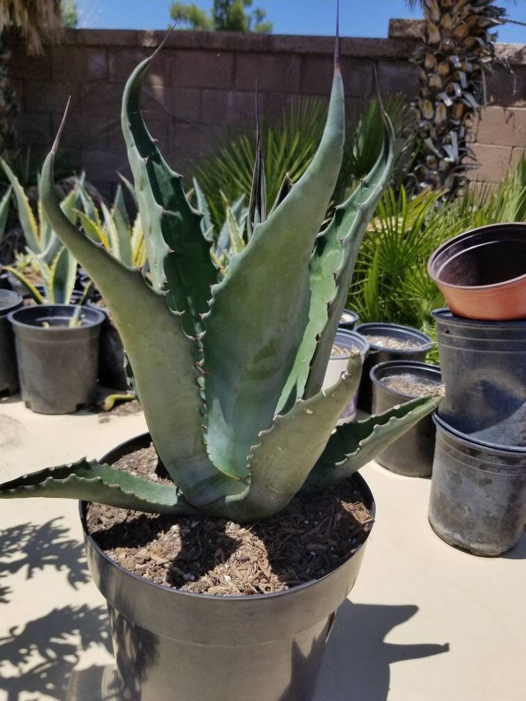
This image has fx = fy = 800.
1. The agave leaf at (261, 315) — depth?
roughly 70.4 centimetres
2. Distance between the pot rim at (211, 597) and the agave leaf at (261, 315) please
roughly 24.5 centimetres
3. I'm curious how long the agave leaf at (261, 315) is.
roughly 36.8 centimetres
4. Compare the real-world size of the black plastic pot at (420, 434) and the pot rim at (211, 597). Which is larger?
the pot rim
